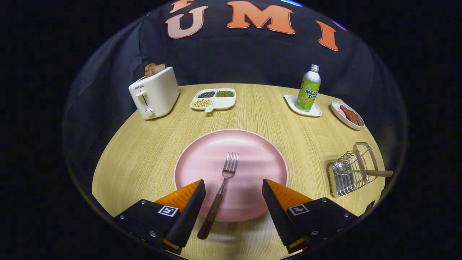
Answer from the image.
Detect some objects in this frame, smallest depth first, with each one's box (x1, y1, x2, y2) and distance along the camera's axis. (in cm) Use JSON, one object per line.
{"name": "pink plate", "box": [174, 129, 288, 222], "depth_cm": 16.3}
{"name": "fork with wooden handle", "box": [197, 152, 239, 239], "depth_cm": 20.3}
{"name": "bread slice", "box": [145, 63, 156, 77], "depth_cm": 25.5}
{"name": "white toaster", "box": [128, 67, 179, 120], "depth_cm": 26.9}
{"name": "green soda bottle", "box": [296, 64, 321, 112], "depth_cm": 27.2}
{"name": "white divided tray", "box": [190, 88, 236, 113], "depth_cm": 35.6}

